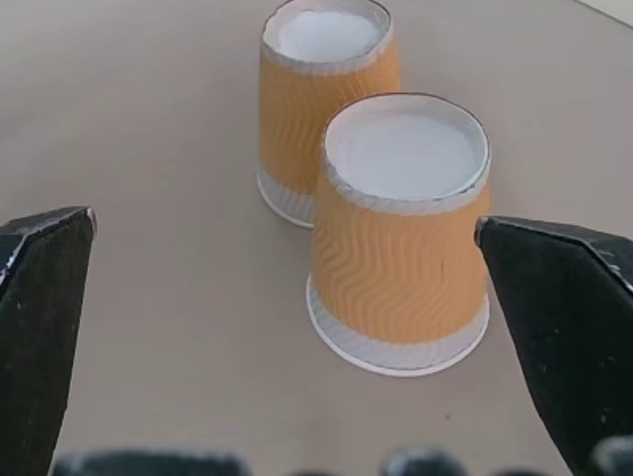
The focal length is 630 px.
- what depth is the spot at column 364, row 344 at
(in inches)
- 9.4 inches
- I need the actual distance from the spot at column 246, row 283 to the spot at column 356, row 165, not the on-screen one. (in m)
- 0.092 metres
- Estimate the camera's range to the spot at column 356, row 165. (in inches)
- 7.9 inches
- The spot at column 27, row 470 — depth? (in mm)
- 68 millimetres
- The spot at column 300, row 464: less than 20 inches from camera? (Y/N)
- Y
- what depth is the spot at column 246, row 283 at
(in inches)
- 10.7 inches
